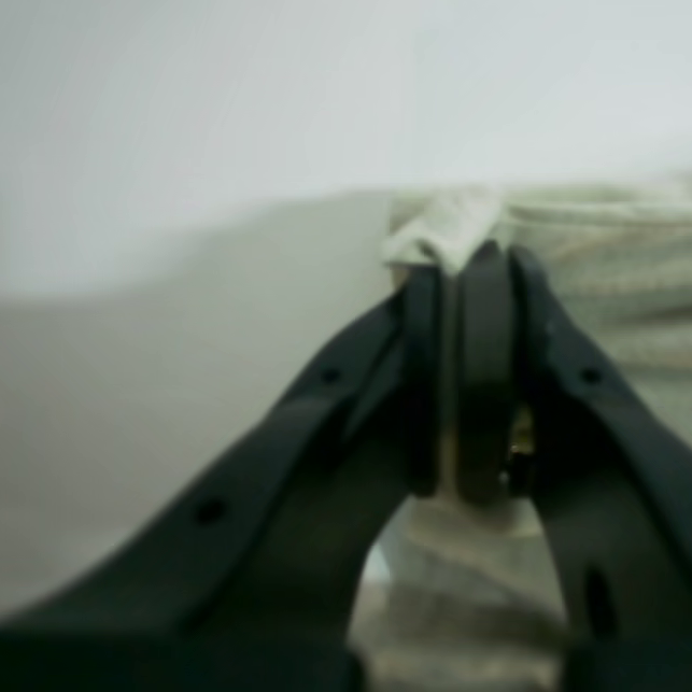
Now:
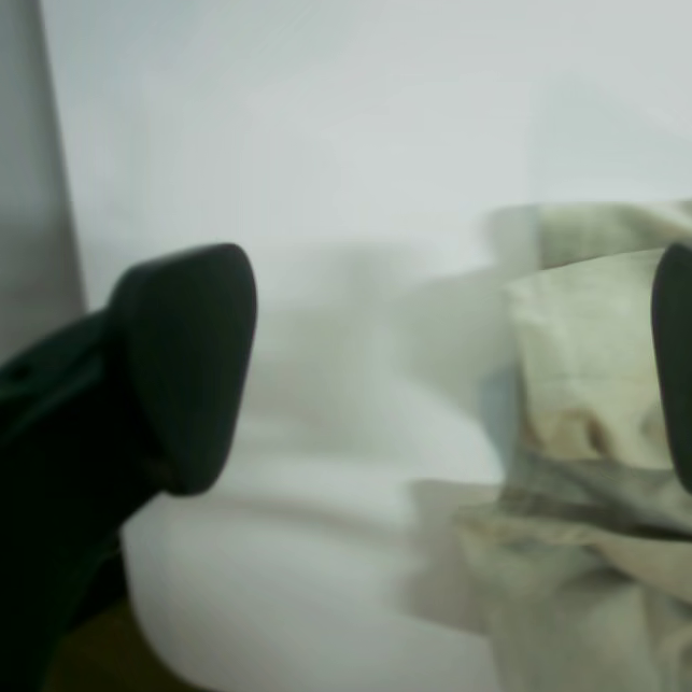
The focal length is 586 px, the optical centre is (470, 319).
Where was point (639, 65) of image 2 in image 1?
[469, 49]
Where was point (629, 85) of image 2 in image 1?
[457, 77]
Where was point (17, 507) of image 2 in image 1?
on the gripper
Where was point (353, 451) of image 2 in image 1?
hidden
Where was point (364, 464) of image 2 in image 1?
hidden
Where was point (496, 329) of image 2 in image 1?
hidden
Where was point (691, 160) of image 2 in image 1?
[545, 183]
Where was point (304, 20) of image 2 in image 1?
out of view
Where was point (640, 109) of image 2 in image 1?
[475, 111]
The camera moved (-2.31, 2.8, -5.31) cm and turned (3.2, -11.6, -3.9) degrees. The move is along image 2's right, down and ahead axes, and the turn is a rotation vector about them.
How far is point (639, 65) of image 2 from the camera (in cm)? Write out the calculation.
In image 1: (469, 49)
Lens distortion: small
Without the rotation = (469, 49) rotated by (-3.2, 11.6, 3.9) degrees = (605, 87)
Disparity in x = 605 - 639 = -34 px
Pixels from centre = 605 - 470 = 135 px
Depth = (focal length × move right - pixels from centre × move ahead) / disparity = (586 × (-2.31) - 135 × (-5.31)) / (-34) = (-1353.66 - (-716.85)) / (-34) = -636.81 / (-34) = 18.7 cm
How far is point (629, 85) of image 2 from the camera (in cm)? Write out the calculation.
In image 1: (457, 77)
Lens distortion: small
Without the rotation = (457, 77) rotated by (-3.2, 11.6, 3.9) degrees = (591, 114)
Disparity in x = 591 - 629 = -38 px
Pixels from centre = 591 - 470 = 121 px
Depth = (focal length × move right - pixels from centre × move ahead) / disparity = (586 × (-2.31) - 121 × (-5.31)) / (-38) = (-1353.66 - (-642.51)) / (-38) = -711.15 / (-38) = 18.7 cm
